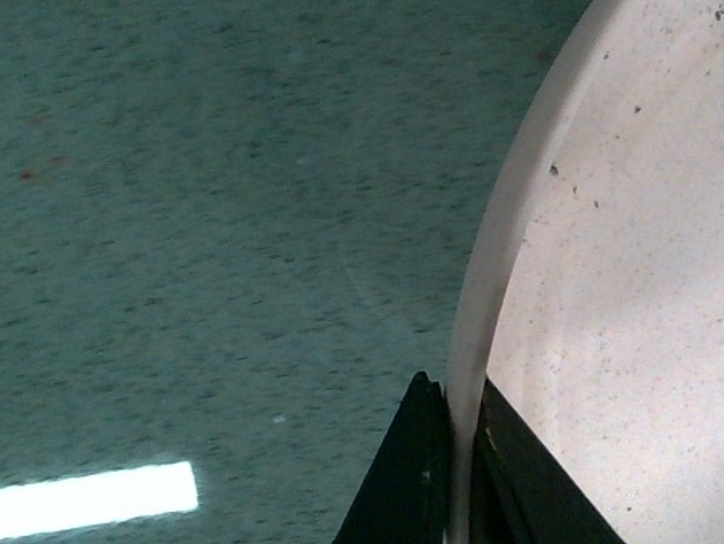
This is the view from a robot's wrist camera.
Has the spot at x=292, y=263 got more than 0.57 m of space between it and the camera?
No.

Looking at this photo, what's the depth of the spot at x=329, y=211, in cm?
Maybe 25.6 cm.

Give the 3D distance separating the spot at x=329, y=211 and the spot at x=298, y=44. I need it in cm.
About 6.5 cm apart.

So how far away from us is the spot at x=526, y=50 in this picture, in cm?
Close to 25.3 cm.

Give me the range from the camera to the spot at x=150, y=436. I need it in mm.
264 mm, roughly.

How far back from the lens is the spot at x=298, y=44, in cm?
I'd say 24.6 cm.

